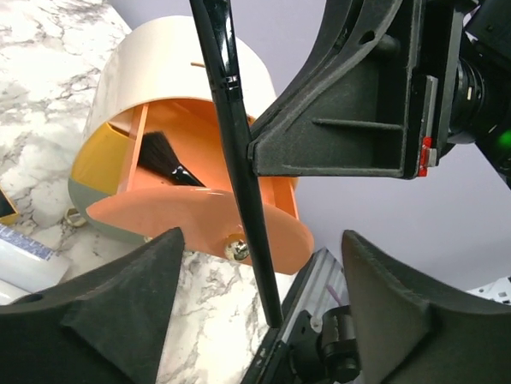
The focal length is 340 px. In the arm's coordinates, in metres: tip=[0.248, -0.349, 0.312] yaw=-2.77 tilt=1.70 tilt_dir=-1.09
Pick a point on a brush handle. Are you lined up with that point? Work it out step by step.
Brush handle: pixel (181, 176)
Going straight down, the gripper lands at: (261, 237)
Error right in the image ≈ -0.008 m
Error up in the image ≈ 0.138 m
Image right, in the arm's axes = (cos(yaw), sin(yaw)) = (cos(-2.77), sin(-2.77)) = (-0.932, -0.363)
Image up, in the arm's axes = (-sin(yaw), cos(yaw)) = (0.363, -0.932)
Move = error right × image right + error up × image up = -0.008 × (-0.932, -0.363) + 0.138 × (0.363, -0.932) = (0.058, -0.126) m
Goal = tip + move = (0.248, -0.349) + (0.058, -0.126) = (0.306, -0.475) m
Length of the move = √(0.058² + (-0.126)²) = 0.139 m
Lined up (within 0.02 m)? 0.139 ≥ 0.02, so no
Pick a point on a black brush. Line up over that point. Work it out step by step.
Black brush: pixel (158, 159)
Going straight down, the gripper lands at: (261, 237)
Error right in the image ≈ -0.033 m
Error up in the image ≈ 0.137 m
Image right, in the arm's axes = (cos(yaw), sin(yaw)) = (cos(-2.77), sin(-2.77)) = (-0.932, -0.363)
Image up, in the arm's axes = (-sin(yaw), cos(yaw)) = (0.363, -0.932)
Move = error right × image right + error up × image up = -0.033 × (-0.932, -0.363) + 0.137 × (0.363, -0.932) = (0.080, -0.116) m
Goal = tip + move = (0.248, -0.349) + (0.080, -0.116) = (0.328, -0.465) m
Length of the move = √(0.080² + (-0.116)²) = 0.141 m
Already lined up (within 0.02 m)? 0.141 ≥ 0.02, so no
